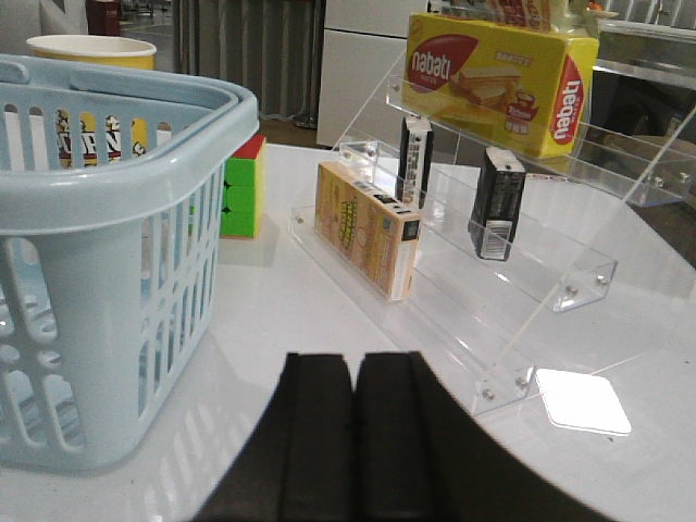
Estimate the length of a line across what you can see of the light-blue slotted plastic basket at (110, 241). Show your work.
Physical size ≈ 25.4 cm
Edge pixels: (128, 69), (128, 451)
Apparent size = 451 − 69 = 382 px
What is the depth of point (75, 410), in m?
0.274
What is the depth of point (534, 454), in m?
0.343
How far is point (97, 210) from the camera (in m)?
0.199
